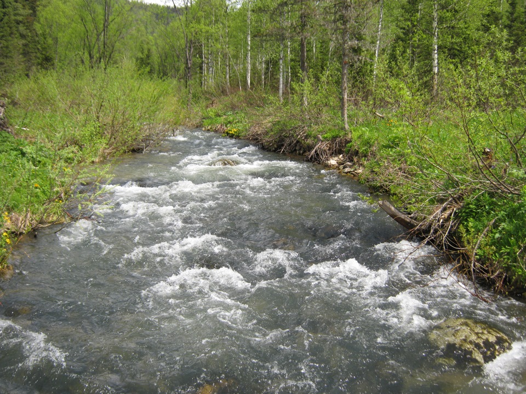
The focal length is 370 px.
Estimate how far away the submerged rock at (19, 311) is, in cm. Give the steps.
Edge pixels: (4, 312), (30, 311)
Actual size ≈ 38.2 cm
Apparent size = √((30 − 4)² + (312 − 311)²) = 26 px
Depth = focal length × actual size ÷ apparent size = 370 × 38.2 ÷ 26 = 543.6 cm
